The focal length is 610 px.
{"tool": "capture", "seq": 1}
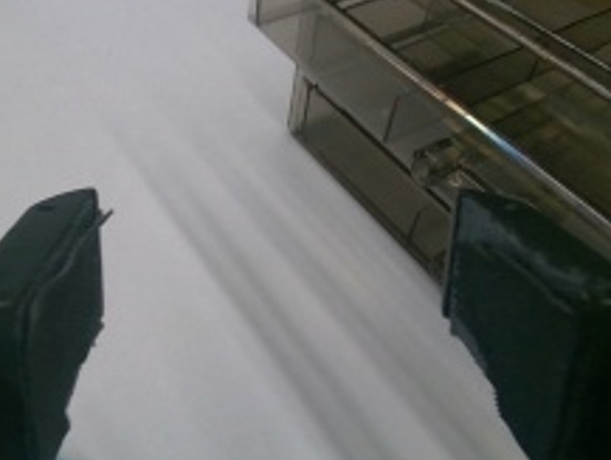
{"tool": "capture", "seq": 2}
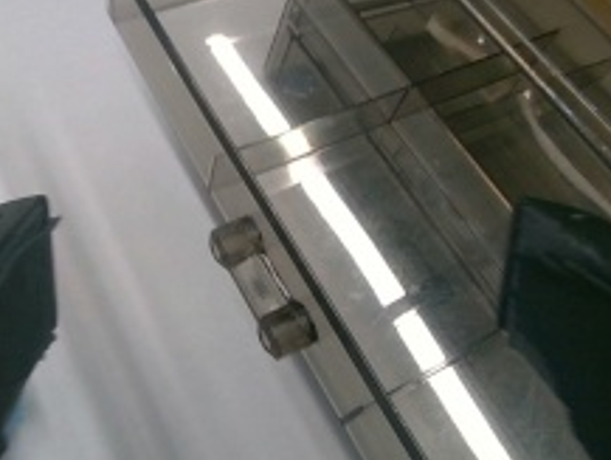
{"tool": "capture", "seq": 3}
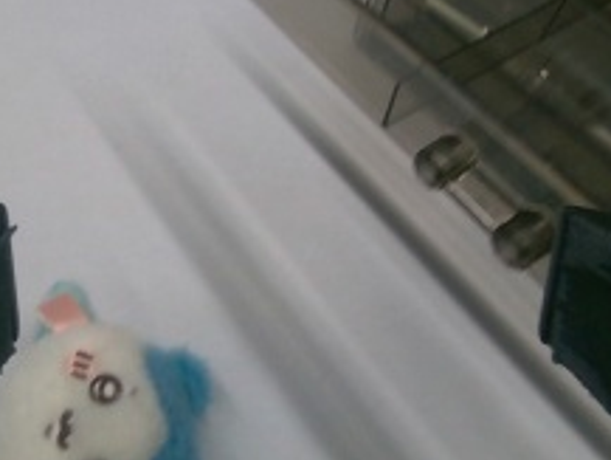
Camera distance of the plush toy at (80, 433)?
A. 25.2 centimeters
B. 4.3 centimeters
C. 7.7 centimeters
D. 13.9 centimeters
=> D
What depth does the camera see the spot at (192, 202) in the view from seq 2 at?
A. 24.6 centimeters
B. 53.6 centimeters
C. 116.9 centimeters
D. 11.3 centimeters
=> A
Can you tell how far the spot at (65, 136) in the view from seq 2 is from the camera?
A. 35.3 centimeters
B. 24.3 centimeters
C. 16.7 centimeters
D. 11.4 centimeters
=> B
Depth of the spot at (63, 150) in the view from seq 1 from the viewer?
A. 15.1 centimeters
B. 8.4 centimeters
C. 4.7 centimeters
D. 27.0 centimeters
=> D
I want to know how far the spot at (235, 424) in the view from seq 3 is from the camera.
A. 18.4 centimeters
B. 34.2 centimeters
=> A
